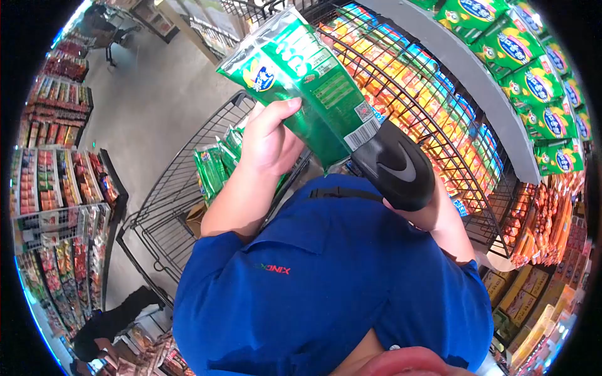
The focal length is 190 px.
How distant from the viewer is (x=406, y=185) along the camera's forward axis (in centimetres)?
17.9

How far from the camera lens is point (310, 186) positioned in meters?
0.377

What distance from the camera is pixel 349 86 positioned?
0.574 ft

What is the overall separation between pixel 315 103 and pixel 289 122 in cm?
4.2

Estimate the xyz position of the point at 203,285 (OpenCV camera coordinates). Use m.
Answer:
(-0.110, 0.095, 0.175)

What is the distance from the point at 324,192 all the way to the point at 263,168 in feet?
0.472

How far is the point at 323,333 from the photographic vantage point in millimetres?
133

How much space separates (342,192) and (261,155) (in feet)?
0.563

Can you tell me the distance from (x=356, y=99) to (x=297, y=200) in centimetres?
20.3

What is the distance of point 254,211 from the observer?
283mm

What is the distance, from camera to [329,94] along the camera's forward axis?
0.177 meters

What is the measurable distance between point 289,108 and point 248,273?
17.7cm

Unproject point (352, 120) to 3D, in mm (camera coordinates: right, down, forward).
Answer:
(55, -89, 200)

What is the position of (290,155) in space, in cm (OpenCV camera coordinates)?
(-1.7, -5.4, 23.9)

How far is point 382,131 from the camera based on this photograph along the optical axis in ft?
0.612

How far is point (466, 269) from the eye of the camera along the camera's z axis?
214 millimetres

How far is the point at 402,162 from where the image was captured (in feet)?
0.581
